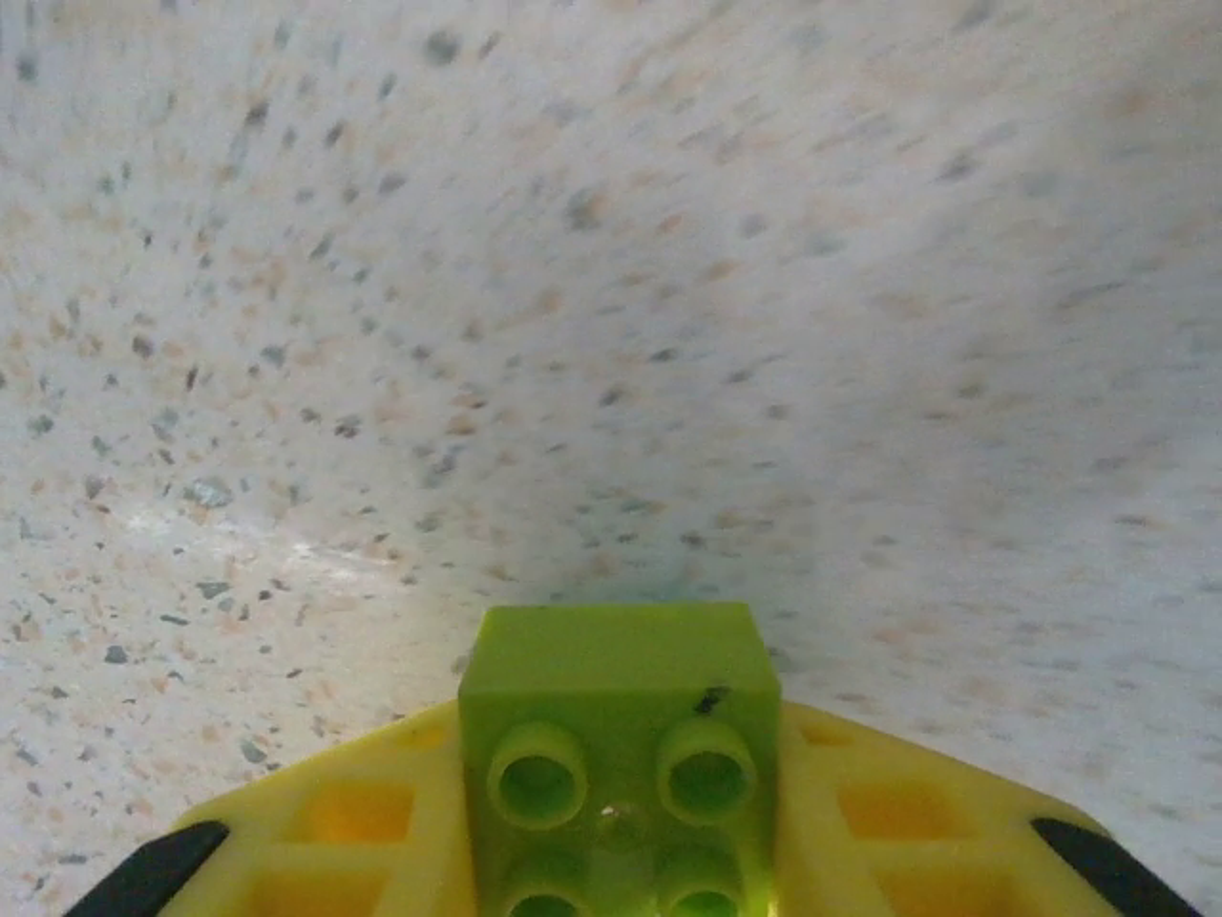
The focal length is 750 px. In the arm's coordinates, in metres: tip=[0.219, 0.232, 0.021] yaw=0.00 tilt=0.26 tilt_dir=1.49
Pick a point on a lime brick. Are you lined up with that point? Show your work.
Lime brick: at (621, 667)
Going straight down, the gripper lands at: (624, 743)
Error right in the picture ≈ -0.001 m
Error up in the picture ≈ 0.016 m
Picture right, in the arm's axes = (cos(yaw), sin(yaw)) = (cos(0.00), sin(0.00)) = (1.000, 0.000)
Picture up, in the arm's axes = (-sin(yaw), cos(yaw)) = (0.000, 1.000)
Move = error right × picture right + error up × picture up = -0.001 × (1.000, 0.000) + 0.016 × (0.000, 1.000) = (-0.001, 0.016) m
Target = tip + move = (0.219, 0.232) + (-0.001, 0.016) = (0.218, 0.248) m
Length of the move = √((-0.001)² + 0.016²) = 0.016 m
Lined up (within 0.02 m)? 0.016 < 0.02, so yes
